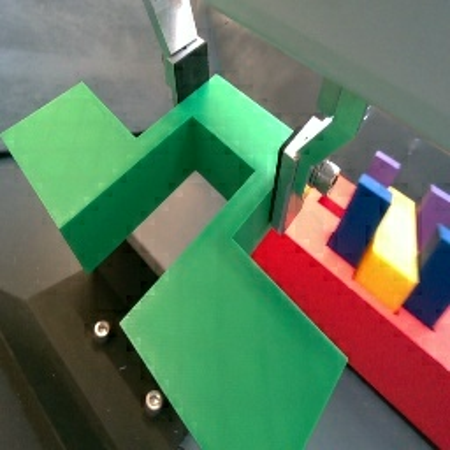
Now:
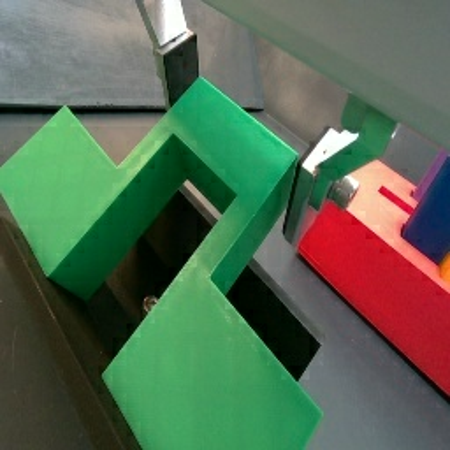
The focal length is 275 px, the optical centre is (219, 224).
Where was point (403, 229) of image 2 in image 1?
[330, 239]
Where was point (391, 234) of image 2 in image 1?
[318, 247]
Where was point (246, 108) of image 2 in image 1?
hidden
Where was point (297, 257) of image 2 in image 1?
hidden
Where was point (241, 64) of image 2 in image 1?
hidden
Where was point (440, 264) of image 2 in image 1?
[356, 265]
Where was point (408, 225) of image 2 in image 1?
[332, 236]
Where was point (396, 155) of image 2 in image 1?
[345, 157]
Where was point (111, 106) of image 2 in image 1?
hidden
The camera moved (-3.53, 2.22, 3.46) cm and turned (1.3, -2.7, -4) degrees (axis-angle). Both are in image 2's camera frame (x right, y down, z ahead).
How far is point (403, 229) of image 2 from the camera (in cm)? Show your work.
Same point in image 1: (330, 239)
Lens distortion: small
Without the rotation = (330, 239) rotated by (-1.3, 2.7, 4) degrees = (344, 254)
Shift in x = 344 - 403 = -59 px
Pixels from centre = 344 - 219 = 125 px
Depth = (focal length · move right - pixels from centre · move ahead) / shift = (275 · (-3.53) - 125 · 3.46) / (-59) = (-970.75 - 432.5) / (-59) = -1403.25 / (-59) = 23.8 cm
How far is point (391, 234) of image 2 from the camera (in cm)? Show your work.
Same point in image 1: (318, 247)
Lens distortion: small, but non-square pixels can throw off triangulation
Depth by eye ≈ 22.0 cm
